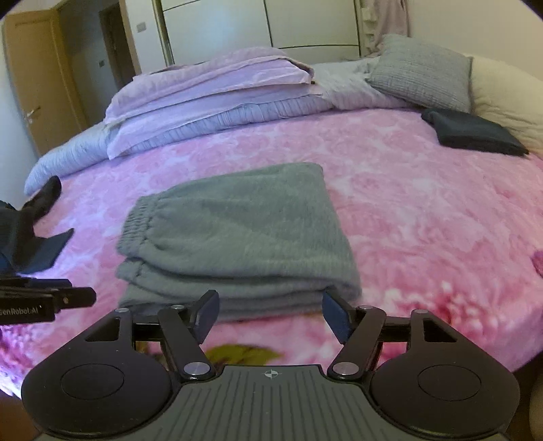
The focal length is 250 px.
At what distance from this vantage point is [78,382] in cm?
4.1

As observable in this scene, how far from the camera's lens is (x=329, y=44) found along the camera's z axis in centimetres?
178.4

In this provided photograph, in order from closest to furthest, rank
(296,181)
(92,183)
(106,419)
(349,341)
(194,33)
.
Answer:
(106,419), (349,341), (296,181), (92,183), (194,33)

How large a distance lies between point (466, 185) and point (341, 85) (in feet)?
1.91

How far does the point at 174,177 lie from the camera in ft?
1.95

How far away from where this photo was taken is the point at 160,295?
0.849 feet

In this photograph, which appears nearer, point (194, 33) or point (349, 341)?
point (349, 341)

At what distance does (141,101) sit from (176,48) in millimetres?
1592

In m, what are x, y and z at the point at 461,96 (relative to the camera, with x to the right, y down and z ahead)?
(0.694, -0.509, 0.633)

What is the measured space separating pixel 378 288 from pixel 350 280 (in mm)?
51

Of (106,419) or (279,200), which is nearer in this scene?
(106,419)

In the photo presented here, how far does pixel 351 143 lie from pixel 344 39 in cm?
197.8

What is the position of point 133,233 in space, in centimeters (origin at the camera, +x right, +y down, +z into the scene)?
(-18.5, -0.2, 30.0)

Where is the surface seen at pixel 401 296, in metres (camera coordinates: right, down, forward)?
(0.140, 0.067, 0.245)

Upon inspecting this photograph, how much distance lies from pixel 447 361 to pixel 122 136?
0.98 metres

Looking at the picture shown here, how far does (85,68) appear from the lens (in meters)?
2.18

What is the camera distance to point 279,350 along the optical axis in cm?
22.4

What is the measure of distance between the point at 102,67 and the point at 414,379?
3922 mm

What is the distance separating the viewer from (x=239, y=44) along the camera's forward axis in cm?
173.7

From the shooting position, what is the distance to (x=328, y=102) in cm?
77.3

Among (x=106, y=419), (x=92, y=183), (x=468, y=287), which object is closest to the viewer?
(x=106, y=419)

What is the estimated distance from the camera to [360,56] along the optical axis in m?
1.85

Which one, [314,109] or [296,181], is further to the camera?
[314,109]
